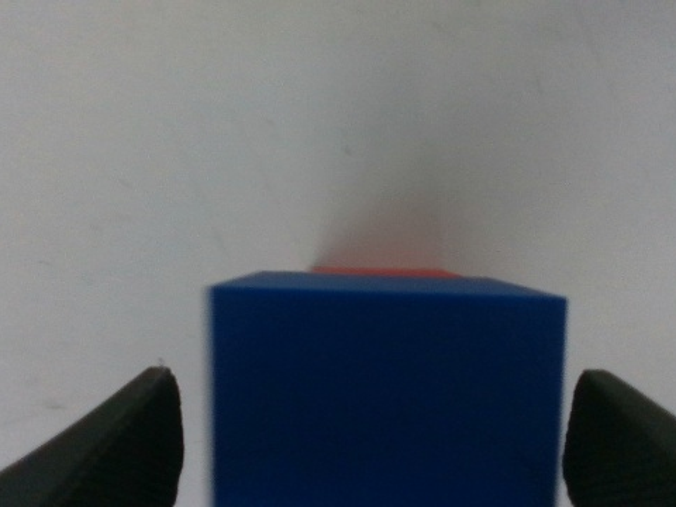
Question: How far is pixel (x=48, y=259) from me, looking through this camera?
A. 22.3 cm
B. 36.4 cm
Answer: A

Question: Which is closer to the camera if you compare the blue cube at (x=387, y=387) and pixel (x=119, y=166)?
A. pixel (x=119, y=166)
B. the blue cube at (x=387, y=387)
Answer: B

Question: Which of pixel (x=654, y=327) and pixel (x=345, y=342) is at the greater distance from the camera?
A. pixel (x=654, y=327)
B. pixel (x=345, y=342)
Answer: A

